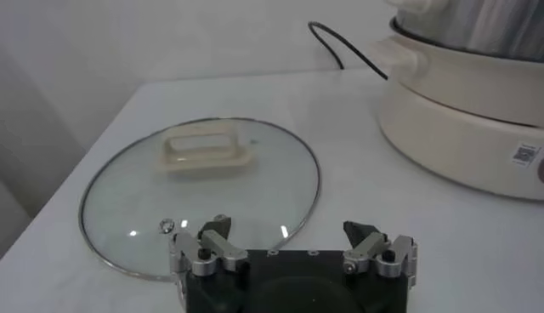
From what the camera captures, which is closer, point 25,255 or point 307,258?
point 307,258

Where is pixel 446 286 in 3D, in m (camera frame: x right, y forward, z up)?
(0.144, 0.229, -0.103)

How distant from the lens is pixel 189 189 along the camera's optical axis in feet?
1.071

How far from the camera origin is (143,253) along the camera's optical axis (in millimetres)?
257

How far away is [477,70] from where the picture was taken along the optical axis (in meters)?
0.253

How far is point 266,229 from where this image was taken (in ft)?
0.917

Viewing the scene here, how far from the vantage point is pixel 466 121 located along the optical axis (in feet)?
0.915

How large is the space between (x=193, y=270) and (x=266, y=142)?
271mm

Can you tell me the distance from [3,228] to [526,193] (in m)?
0.841

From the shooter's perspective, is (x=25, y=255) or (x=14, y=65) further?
(x=14, y=65)

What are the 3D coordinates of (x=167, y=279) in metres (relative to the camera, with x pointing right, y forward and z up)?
(-0.088, 0.236, -0.100)

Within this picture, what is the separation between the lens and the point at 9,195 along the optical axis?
567 millimetres

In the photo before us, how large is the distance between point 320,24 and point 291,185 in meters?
0.348

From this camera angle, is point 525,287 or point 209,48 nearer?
point 525,287

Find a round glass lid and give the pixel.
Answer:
[200, 191]

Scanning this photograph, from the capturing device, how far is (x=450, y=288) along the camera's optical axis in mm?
227

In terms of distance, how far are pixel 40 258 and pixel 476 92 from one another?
17.30 inches

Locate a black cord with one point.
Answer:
(350, 48)

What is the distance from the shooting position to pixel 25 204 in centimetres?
74.0
